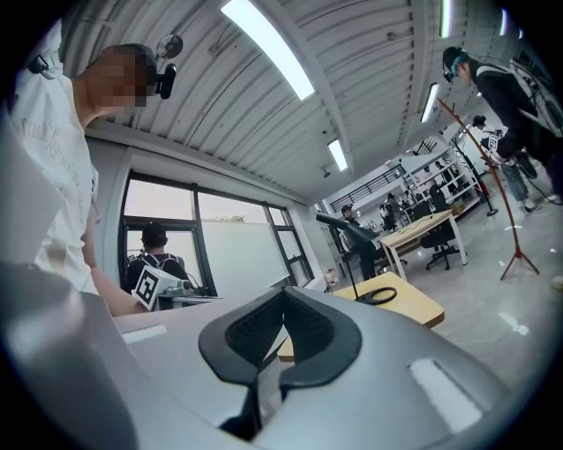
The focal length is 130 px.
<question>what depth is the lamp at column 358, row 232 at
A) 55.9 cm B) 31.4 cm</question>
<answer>A)</answer>
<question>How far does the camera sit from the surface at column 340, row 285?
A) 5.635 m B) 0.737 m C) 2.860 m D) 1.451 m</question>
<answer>C)</answer>
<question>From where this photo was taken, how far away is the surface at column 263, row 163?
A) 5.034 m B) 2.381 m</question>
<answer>B)</answer>
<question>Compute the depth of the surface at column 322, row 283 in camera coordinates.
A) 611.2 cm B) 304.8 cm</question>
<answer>B)</answer>
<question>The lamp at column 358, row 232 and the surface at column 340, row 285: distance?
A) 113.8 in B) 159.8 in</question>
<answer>A)</answer>
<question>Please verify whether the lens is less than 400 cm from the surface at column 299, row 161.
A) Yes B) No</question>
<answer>A)</answer>
